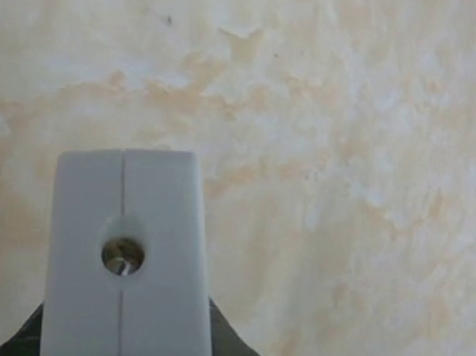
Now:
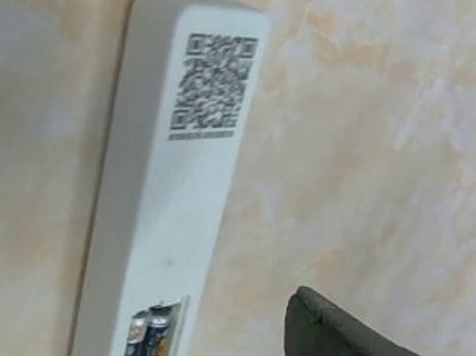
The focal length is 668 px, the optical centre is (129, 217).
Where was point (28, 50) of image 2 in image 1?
out of view
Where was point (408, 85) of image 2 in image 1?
[299, 177]
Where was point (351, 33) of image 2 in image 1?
[223, 163]
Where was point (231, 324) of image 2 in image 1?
out of view
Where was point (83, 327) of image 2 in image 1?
out of view
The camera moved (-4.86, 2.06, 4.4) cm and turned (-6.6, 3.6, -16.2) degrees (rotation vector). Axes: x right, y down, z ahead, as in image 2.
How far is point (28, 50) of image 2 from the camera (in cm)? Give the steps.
Match in image 1: out of view, so can't triangulate
Depth ≈ 16.2 cm
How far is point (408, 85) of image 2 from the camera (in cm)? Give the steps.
Match in image 1: (299, 177)
Lens distortion: small
With the camera's turn undone = (299, 177) rotated by (6.6, -3.6, 16.2) degrees = (272, 144)
Disparity in x = 272 - 408 = -136 px
Pixels from centre = 272 - 129 = 143 px
Depth = (focal length · move right - pixels from centre · move ahead) / disparity = (668 · (-4.86) - 143 · 4.4) / (-136) = (-3246.48 - 629.2) / (-136) = -3875.68 / (-136) = 28.5 cm
